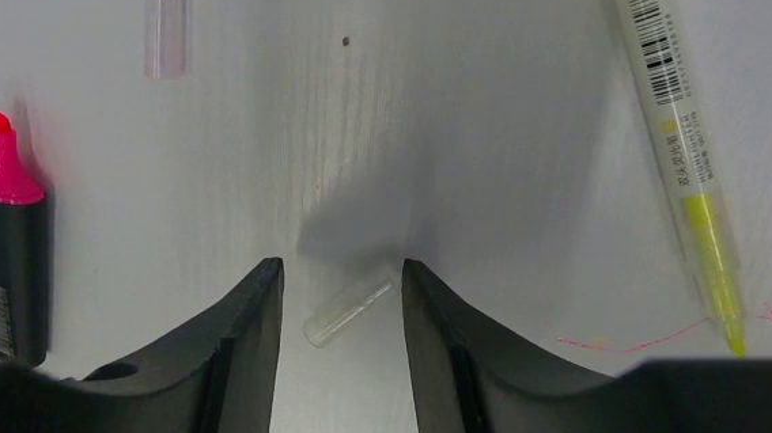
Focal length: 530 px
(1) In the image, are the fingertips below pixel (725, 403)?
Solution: no
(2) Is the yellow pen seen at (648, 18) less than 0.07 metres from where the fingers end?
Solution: no
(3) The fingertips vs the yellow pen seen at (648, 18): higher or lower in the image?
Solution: lower
